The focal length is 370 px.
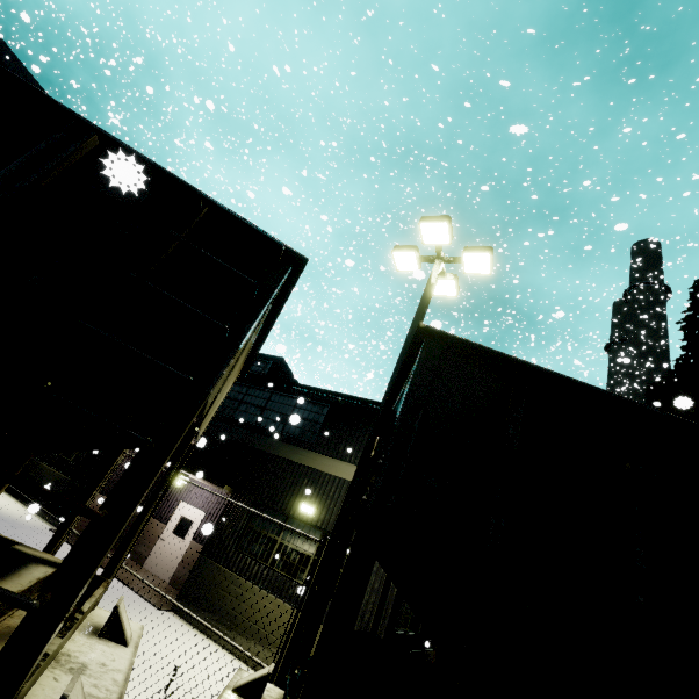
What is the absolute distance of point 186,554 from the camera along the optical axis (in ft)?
45.1

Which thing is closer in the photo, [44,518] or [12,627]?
[12,627]

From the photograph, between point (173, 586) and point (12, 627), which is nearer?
point (12, 627)

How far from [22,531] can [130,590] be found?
409 centimetres

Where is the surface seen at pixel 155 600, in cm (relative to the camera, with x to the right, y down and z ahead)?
(-567, 728, 1085)

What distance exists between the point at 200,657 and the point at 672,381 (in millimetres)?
19739

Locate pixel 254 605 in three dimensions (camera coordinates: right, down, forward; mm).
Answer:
(-2592, 6931, 10189)

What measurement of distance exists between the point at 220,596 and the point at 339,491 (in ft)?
14.3

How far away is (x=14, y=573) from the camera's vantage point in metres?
2.95

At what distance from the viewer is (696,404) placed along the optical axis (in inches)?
623

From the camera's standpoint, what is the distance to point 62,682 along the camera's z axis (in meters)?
2.39

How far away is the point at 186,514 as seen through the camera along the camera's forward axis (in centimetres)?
1475

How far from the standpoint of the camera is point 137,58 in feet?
35.3

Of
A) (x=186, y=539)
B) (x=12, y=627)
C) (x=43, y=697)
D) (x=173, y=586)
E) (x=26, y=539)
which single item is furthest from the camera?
(x=186, y=539)

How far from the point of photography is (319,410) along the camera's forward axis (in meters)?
13.4

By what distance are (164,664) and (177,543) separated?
24.2ft

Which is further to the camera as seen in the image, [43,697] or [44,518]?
[44,518]

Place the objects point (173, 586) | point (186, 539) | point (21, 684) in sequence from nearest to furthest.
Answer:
point (21, 684), point (173, 586), point (186, 539)

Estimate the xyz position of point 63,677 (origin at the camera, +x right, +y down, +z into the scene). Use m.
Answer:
(-1.87, 2.13, 2.44)

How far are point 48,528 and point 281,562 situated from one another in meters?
9.12

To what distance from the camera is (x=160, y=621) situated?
31.6 feet

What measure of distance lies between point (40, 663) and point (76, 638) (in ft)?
4.25

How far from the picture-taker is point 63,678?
2.43 metres
